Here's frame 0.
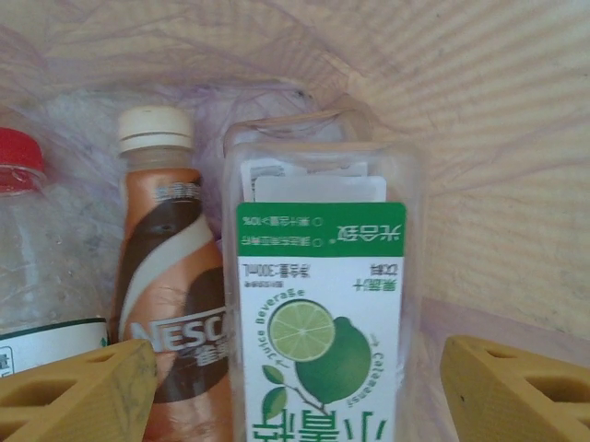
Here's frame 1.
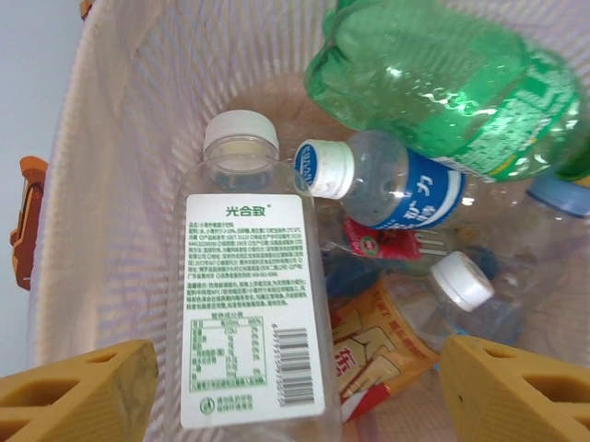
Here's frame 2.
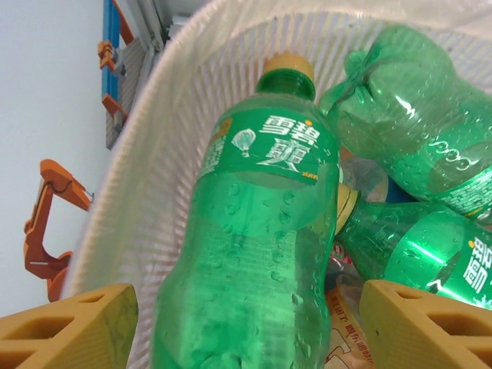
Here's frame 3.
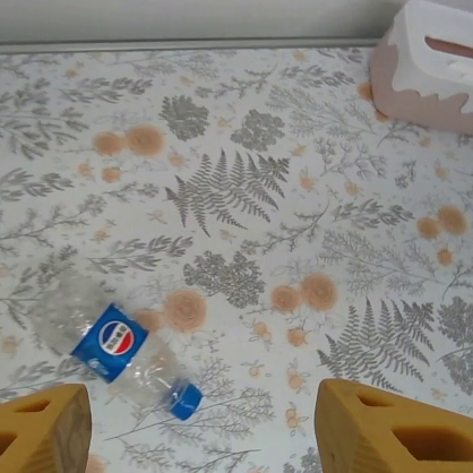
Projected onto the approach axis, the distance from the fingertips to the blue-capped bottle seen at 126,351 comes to 21.2 cm.
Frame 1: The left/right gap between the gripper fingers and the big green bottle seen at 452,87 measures 6.0 cm right.
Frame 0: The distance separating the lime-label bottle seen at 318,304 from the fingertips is 2.2 cm.
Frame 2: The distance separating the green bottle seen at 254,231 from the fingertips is 2.4 cm.
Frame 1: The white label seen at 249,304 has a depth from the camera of 14.8 cm.
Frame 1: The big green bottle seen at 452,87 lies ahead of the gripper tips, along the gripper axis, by 7.9 cm.
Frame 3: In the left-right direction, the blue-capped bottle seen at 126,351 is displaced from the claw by 5.9 cm left.
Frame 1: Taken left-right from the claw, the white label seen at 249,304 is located 1.9 cm left.
